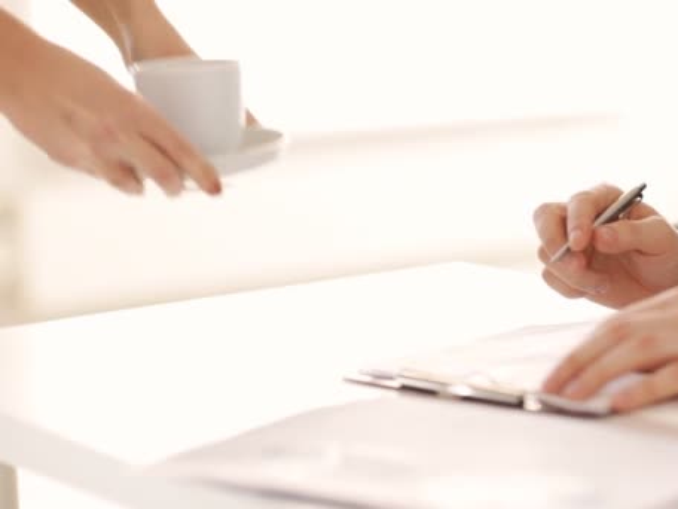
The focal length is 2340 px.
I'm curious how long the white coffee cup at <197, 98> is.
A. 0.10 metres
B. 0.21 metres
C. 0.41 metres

A

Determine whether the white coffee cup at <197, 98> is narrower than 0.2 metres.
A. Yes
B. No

A

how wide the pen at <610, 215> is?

0.01 metres

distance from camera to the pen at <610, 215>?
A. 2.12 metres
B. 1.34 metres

A

